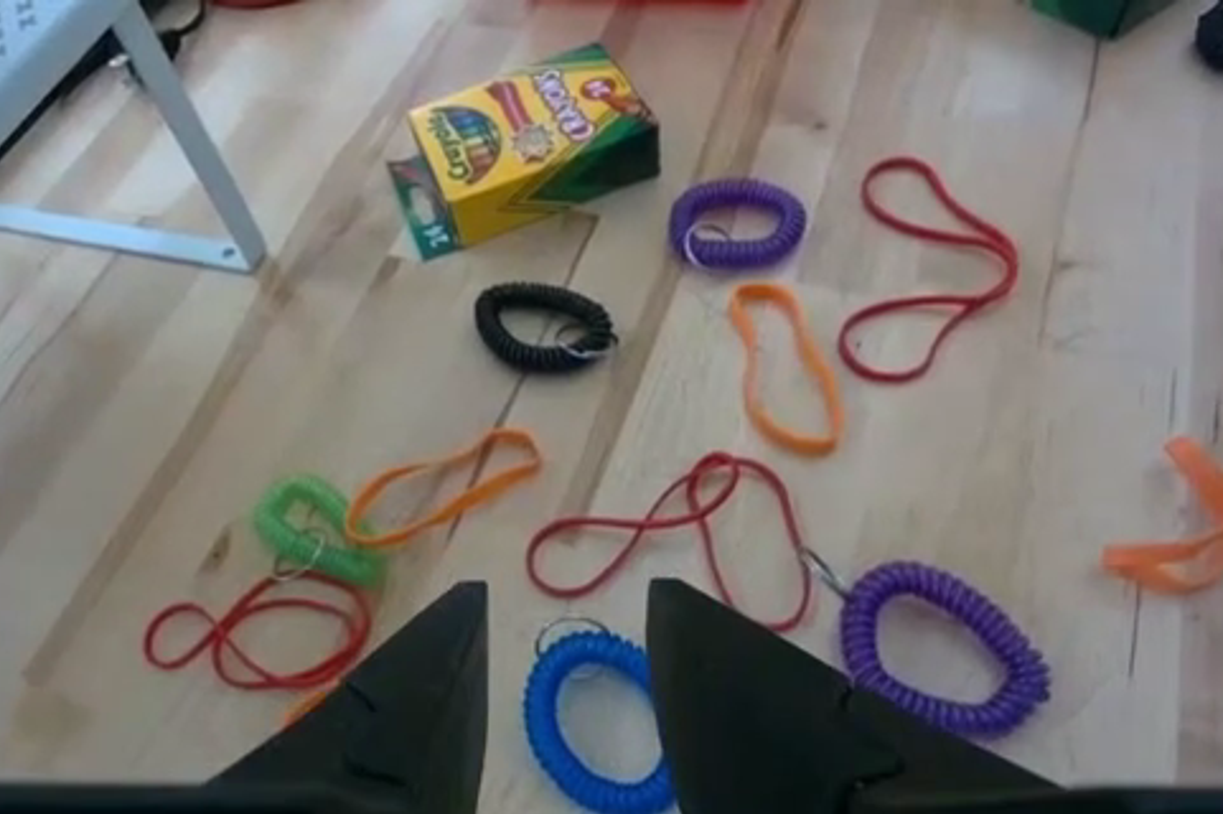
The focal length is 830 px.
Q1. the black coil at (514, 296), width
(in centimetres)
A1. 5.4

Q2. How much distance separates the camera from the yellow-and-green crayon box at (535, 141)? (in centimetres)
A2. 35.6

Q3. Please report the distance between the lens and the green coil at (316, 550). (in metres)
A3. 0.295

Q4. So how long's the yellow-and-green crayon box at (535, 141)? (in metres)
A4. 0.121

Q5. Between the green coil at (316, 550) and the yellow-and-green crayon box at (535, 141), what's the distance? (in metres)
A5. 0.199

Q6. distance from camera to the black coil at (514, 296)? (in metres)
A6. 0.341

